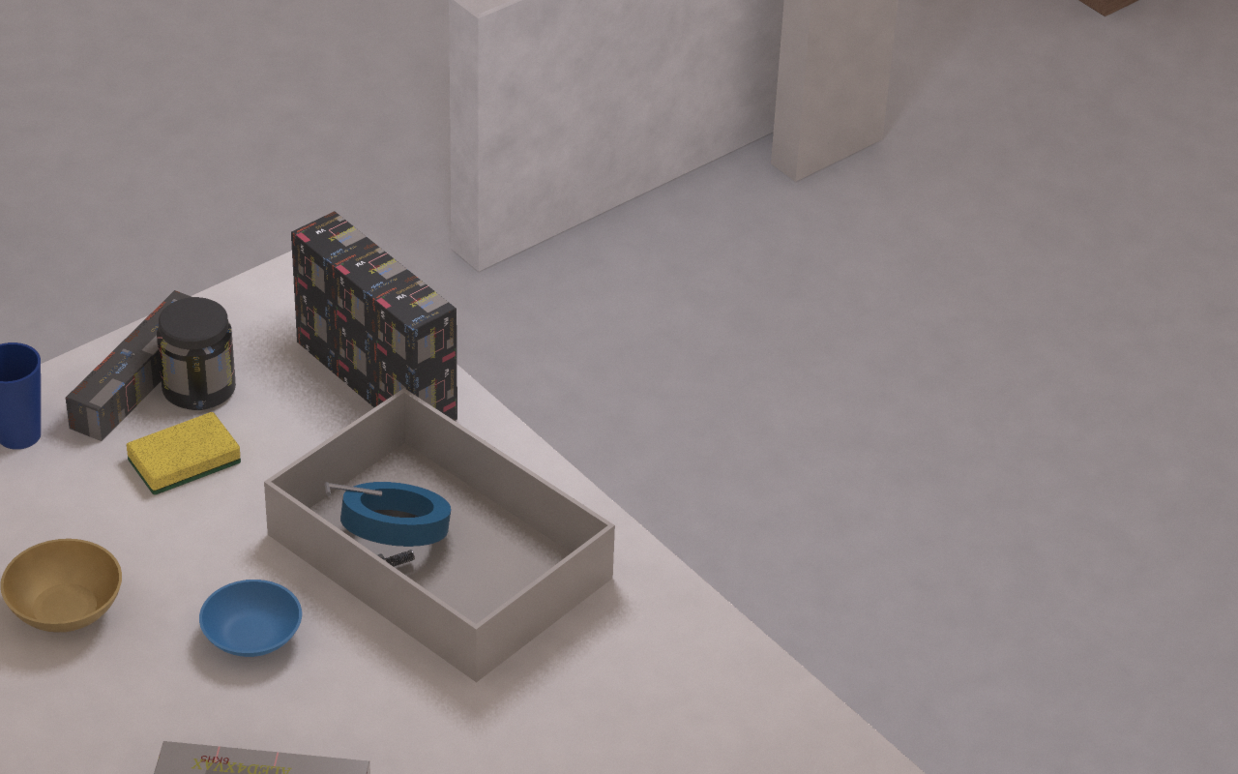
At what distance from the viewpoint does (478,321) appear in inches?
165.27

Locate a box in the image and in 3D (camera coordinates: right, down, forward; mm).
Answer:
[371, 317], at (-261, -73, 3066)

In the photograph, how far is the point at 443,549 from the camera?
9.803 feet

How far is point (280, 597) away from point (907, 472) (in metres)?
1.309

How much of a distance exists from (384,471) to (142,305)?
123.1 centimetres

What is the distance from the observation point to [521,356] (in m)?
4.143

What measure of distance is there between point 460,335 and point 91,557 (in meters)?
1.306

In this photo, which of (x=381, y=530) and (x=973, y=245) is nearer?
(x=381, y=530)

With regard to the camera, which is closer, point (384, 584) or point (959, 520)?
point (384, 584)

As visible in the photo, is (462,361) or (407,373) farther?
(462,361)

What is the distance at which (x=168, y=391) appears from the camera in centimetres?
313.0

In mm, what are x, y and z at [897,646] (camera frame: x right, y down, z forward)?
(358, 334, 3737)

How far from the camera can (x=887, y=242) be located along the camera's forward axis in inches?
171.89

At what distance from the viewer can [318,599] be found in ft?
9.621

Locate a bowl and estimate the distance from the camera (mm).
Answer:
(250,617), 2905 mm

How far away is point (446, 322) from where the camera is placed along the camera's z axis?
9.971ft

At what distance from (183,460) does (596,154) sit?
4.581 feet

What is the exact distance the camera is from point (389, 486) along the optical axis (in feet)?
9.888

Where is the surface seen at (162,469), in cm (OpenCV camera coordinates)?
(-47.7, 8.6, 303.3)
